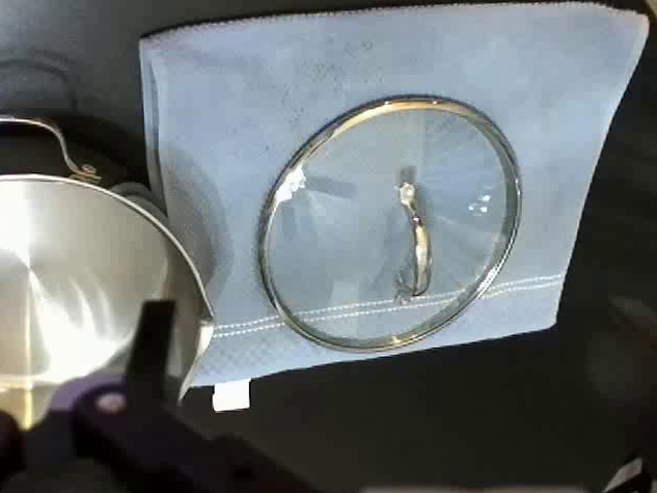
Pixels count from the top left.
> The cloth at (254, 79) stays put; if you carried the lid at (392, 207) there, would you move it right or left across the image?
left
> In the robot's view, is the lid at (392, 207) narrower than 60 cm? True or false?
true
> To get the handle at (411, 286) over to the cloth at (254, 79), would it have to go right or left in the image?
left
